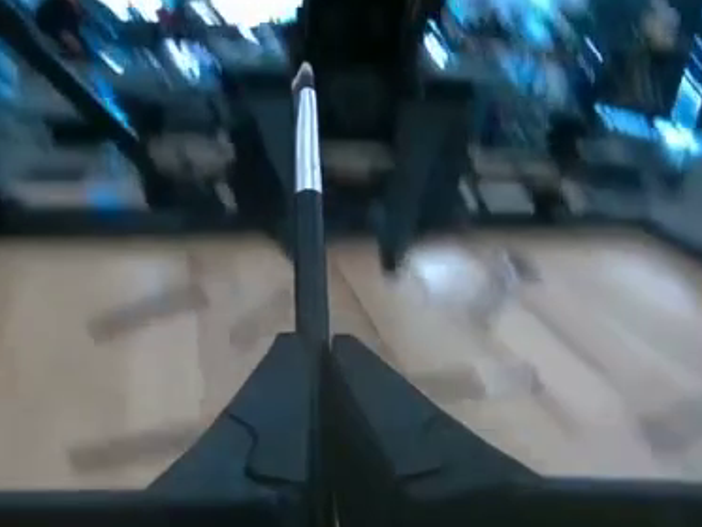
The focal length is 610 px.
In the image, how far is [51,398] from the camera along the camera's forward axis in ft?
1.14

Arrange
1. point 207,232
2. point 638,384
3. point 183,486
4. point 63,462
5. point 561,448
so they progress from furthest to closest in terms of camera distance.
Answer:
1. point 207,232
2. point 638,384
3. point 561,448
4. point 63,462
5. point 183,486

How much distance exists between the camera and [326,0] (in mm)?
249

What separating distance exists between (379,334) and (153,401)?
18.1 centimetres

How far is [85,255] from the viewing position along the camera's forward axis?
1.762 ft

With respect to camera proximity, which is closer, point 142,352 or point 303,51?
point 303,51

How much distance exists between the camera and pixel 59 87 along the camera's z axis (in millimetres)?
520

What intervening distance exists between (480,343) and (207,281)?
8.89 inches

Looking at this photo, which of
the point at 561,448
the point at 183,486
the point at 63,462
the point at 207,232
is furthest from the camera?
the point at 207,232

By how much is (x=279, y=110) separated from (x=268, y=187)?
31 millimetres

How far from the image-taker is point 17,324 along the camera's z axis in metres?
0.41

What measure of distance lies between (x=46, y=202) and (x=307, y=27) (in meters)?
0.45

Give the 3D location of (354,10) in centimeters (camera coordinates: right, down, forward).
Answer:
(0.1, -10.3, 25.2)

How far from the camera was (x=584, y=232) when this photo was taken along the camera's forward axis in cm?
74.9

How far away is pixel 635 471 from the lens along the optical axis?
0.36 metres

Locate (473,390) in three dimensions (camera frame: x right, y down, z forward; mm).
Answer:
(77, 83, 415)

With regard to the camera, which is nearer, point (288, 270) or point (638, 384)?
point (638, 384)

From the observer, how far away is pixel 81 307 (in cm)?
44.9

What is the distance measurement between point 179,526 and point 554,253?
0.67 m

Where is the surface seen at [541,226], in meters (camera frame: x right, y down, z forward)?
(0.214, -0.042, 0.744)

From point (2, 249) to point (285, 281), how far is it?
267mm

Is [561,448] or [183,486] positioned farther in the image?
[561,448]

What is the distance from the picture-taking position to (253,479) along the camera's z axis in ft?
0.20
